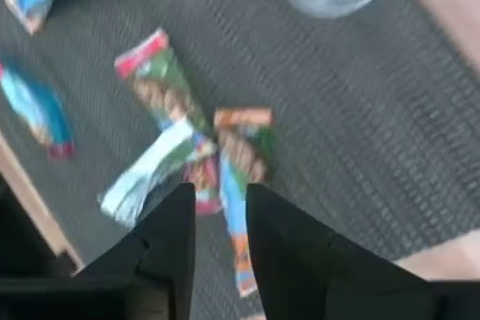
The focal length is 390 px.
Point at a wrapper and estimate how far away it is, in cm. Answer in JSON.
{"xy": [242, 124], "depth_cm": 27.8}
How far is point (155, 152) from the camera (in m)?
0.280
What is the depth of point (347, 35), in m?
0.244
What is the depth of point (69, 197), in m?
0.380
